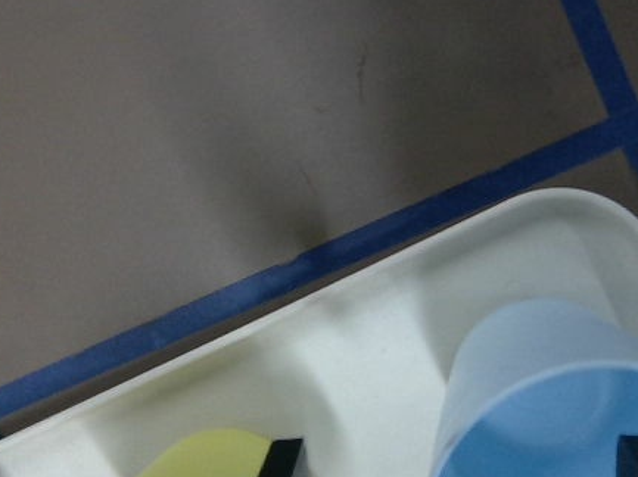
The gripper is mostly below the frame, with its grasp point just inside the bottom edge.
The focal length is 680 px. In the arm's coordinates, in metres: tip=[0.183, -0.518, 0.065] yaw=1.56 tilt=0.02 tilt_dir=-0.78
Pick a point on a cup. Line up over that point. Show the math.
Cup: pixel (541, 465)
Spot straight below the gripper: (448, 371)
Offset right in the image ≈ 0.030 m
Offset up in the image ≈ -0.031 m
Image right, in the arm's axes = (cos(yaw), sin(yaw)) = (cos(1.56), sin(1.56)) = (0.011, 1.000)
Image up, in the arm's axes = (-sin(yaw), cos(yaw)) = (-1.000, 0.011)
Move = offset right × image right + offset up × image up = 0.030 × (0.011, 1.000) + (-0.031) × (-1.000, 0.011) = (0.031, 0.030) m
New position = tip + move = (0.183, -0.518) + (0.031, 0.030) = (0.214, -0.488) m
Length of the move = √(0.031² + 0.030²) = 0.043 m
Lined up before the move (within 0.02 m)? 0.043 ≥ 0.02, so no
